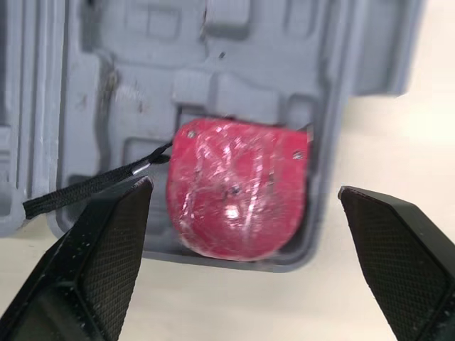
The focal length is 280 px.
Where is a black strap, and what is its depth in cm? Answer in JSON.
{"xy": [79, 191], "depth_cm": 12.0}
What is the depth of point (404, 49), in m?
0.098
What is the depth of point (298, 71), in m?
0.123
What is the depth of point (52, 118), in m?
0.116
